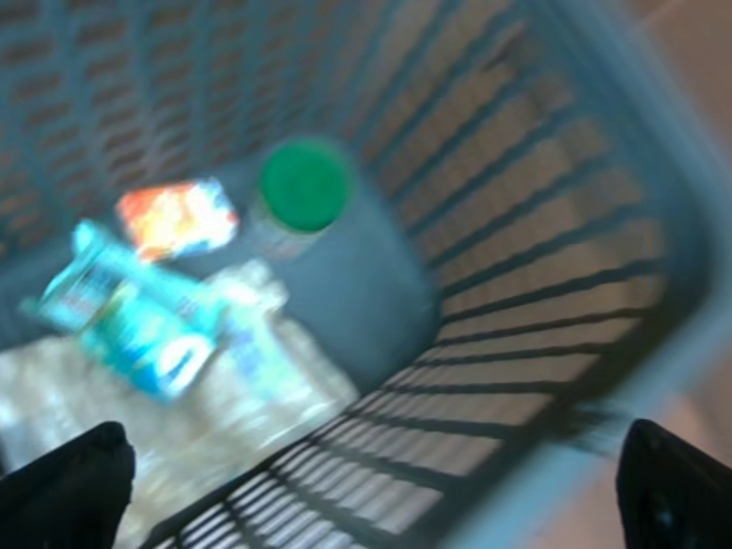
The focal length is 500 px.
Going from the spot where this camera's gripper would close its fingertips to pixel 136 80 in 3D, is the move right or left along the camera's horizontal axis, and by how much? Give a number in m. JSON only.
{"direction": "left", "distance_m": 0.127}

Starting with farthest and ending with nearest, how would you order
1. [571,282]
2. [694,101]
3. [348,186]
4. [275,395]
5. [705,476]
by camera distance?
[694,101] → [348,186] → [275,395] → [571,282] → [705,476]

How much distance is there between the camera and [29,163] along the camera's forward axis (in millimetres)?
282

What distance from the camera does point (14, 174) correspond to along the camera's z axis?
283 mm

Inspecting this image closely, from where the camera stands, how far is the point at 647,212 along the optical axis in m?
0.281

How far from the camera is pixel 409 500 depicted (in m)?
0.210

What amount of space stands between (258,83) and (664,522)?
1.123ft

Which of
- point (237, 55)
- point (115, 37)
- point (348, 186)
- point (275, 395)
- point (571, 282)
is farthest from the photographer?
point (348, 186)

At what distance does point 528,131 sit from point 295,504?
268mm

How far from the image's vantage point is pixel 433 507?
19.5 centimetres

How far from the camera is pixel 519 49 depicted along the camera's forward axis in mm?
302

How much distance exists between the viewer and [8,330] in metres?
0.341

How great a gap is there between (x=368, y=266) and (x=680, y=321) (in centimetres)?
27.1

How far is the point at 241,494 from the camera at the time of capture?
0.332m

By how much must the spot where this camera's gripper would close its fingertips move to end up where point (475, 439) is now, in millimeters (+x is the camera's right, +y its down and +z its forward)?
(55, 43, 137)

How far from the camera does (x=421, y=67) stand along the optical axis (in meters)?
0.363

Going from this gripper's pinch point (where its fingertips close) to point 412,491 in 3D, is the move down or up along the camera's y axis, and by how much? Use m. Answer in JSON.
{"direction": "down", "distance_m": 0.061}

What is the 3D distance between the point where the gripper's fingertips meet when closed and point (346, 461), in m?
0.211

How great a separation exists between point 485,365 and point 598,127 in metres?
0.157

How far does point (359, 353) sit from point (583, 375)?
0.226 metres

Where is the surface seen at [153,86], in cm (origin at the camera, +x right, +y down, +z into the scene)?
(-12.7, -11.2, 28.9)

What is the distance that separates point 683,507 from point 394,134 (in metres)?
0.382

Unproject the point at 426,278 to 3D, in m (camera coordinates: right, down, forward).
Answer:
(0.056, 0.004, 0.469)

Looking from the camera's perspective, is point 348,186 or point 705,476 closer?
point 705,476

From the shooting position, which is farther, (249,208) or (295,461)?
(249,208)

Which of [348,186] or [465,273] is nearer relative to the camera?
[348,186]

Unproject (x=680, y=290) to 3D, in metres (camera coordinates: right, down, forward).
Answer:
(0.156, 0.008, 0.250)
